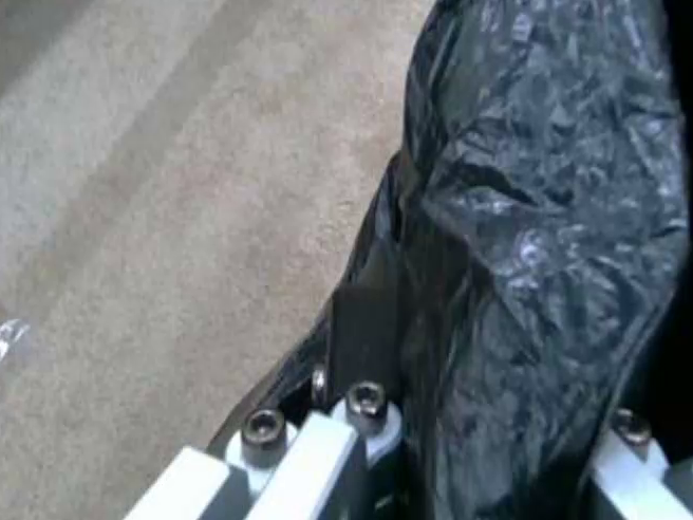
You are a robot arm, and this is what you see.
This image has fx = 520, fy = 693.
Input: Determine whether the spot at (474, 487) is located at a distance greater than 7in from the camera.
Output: No.
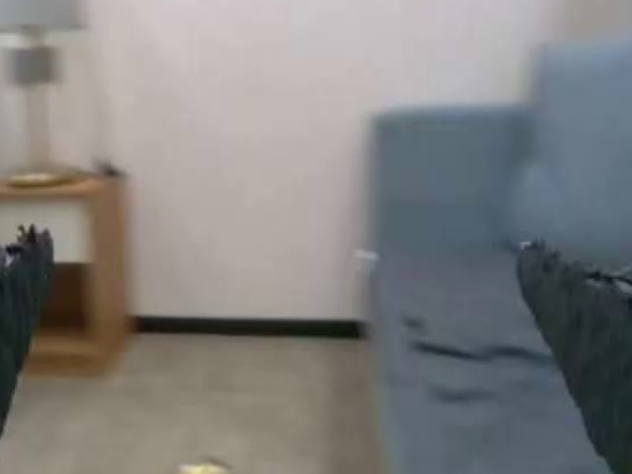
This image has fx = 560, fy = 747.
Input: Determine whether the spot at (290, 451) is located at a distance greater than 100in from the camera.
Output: No.
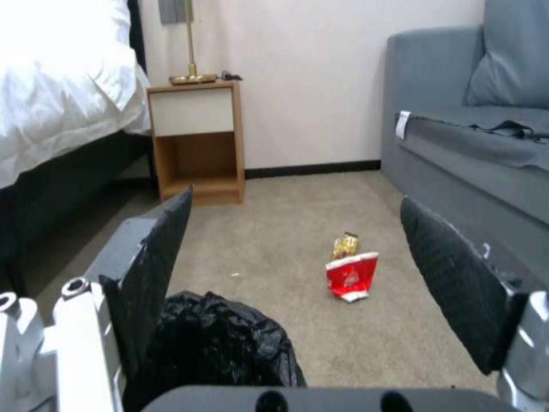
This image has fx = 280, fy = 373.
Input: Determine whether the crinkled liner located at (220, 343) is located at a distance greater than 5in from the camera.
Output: Yes.
